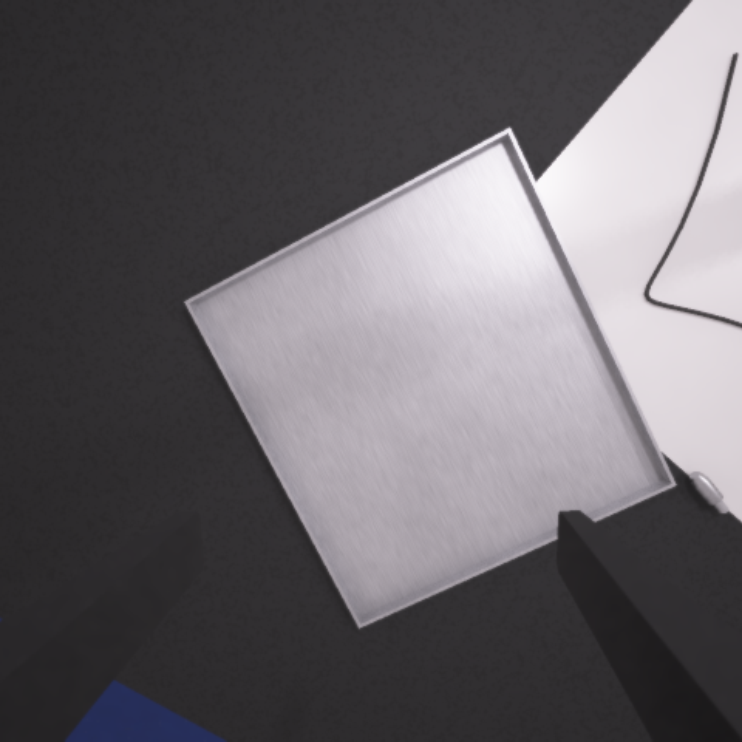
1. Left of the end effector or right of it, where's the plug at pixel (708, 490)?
right
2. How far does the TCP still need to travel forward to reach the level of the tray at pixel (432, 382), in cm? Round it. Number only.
26
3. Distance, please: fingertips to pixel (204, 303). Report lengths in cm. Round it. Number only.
32
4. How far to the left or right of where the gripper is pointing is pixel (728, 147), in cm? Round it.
right 26
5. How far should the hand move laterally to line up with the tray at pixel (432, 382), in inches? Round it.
right 1
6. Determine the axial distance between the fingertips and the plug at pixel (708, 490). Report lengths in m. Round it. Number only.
0.24
